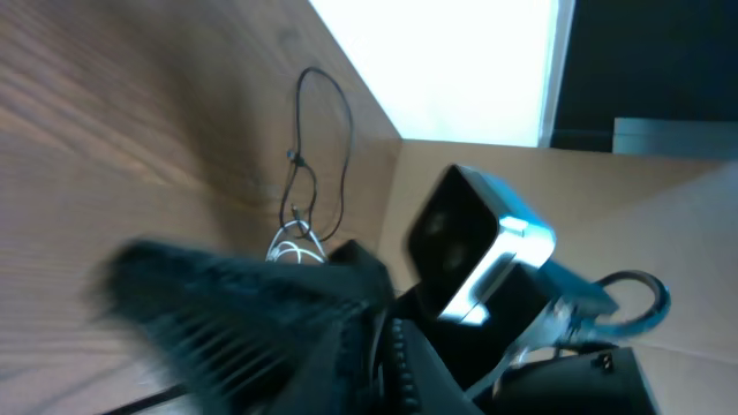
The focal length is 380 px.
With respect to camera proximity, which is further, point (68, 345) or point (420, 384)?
point (68, 345)

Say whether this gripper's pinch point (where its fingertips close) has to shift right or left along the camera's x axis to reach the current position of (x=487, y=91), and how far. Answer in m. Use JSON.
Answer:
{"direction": "right", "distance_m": 0.234}

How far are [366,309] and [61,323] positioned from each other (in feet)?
1.11

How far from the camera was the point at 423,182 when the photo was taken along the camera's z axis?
1005 millimetres

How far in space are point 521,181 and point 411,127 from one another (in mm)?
308

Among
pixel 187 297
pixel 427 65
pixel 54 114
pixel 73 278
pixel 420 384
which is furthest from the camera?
pixel 427 65

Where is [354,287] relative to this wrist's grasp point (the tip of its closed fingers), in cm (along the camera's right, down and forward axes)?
(-0.5, -0.5, 4.2)

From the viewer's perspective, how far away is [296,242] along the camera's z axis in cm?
64.3

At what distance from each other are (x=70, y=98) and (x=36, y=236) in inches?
4.58

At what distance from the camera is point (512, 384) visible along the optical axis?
16.2cm

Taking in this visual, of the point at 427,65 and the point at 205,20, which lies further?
the point at 427,65

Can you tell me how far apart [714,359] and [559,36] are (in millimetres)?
713

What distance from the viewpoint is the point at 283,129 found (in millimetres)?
565

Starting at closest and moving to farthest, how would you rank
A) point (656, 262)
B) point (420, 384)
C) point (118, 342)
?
point (420, 384) → point (118, 342) → point (656, 262)

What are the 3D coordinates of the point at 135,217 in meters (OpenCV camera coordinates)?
(-0.237, 0.009, 0.373)

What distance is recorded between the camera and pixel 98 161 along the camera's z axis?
13.13 inches

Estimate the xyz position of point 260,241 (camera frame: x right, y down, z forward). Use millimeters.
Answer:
(-164, 49, 553)

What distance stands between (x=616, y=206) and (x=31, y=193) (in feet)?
3.26

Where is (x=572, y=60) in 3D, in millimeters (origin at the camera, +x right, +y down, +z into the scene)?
(366, -269, 676)

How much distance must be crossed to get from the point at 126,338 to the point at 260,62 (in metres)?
0.36

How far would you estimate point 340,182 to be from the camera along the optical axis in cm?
75.9

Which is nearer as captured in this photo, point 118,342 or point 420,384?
point 420,384

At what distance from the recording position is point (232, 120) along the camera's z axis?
471 mm

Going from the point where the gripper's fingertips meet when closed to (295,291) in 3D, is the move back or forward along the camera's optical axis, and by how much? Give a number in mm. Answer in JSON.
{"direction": "forward", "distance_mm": 26}

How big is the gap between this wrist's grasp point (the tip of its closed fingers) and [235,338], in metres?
0.04

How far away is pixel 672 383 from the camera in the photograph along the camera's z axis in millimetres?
755

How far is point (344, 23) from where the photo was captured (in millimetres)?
624
